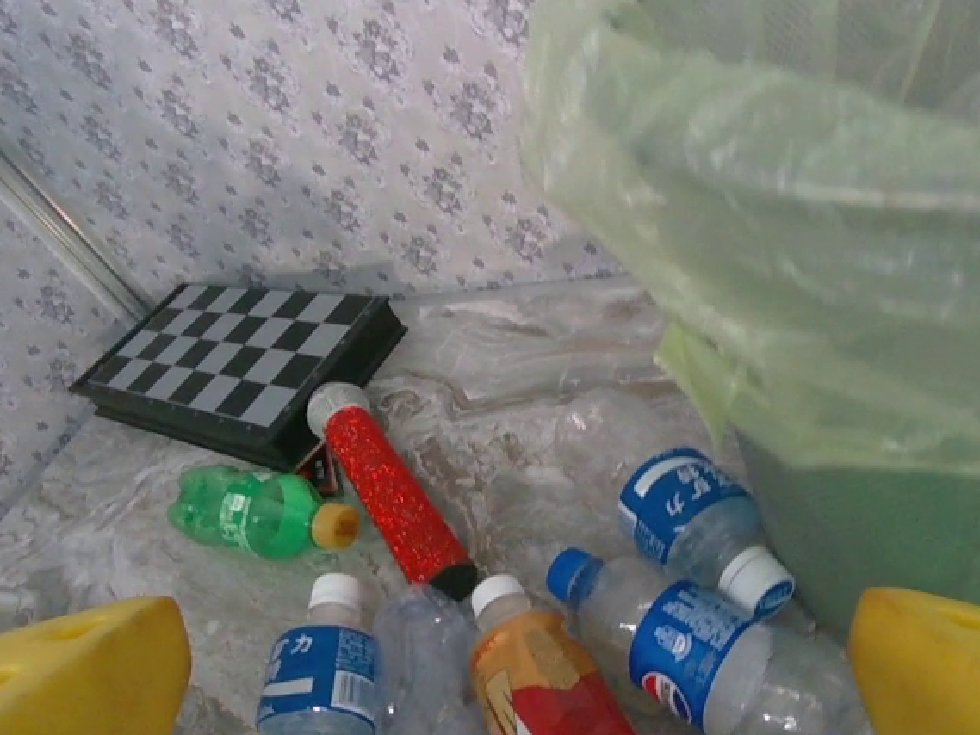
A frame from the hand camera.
**In a Ken Burns effect going from the white-capped bottle at pixel x=317, y=703 to the blue-labelled bottle at pixel x=693, y=518, does the view drift right or left?**
right

**If this photo were mirrored left to right, would the white-capped bottle at pixel x=317, y=703 end up on the right half?**
yes

**Would cropping away the left half of this picture keep the blue-labelled bottle at pixel x=693, y=518 in view?**
yes

